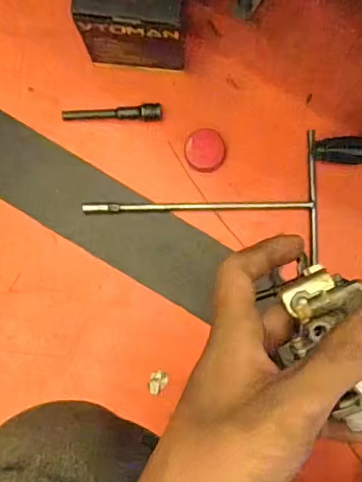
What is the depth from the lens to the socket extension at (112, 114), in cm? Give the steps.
Edges: (61, 112), (163, 112)
True span across the view ≈ 13.0 cm
Span in the image = 163 − 61 = 102 px
Focal length ≈ 460 px
Depth = focal length × true span ÷ span in the image = 460 × 13.0 ÷ 102 = 58.6 cm
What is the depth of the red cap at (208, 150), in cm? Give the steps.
Edges: (205, 127), (205, 173)
True span across the view ≈ 5.9 cm
Span in the image = 173 − 127 = 46 px
Depth = focal length × true span ÷ span in the image = 460 × 5.9 ÷ 46 = 59.0 cm
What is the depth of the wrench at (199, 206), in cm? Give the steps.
Edges: (81, 206), (318, 206)
True span across the view ≈ 30.8 cm
Span in the image = 318 − 81 = 237 px
Depth = focal length × true span ÷ span in the image = 460 × 30.8 ÷ 237 = 59.8 cm
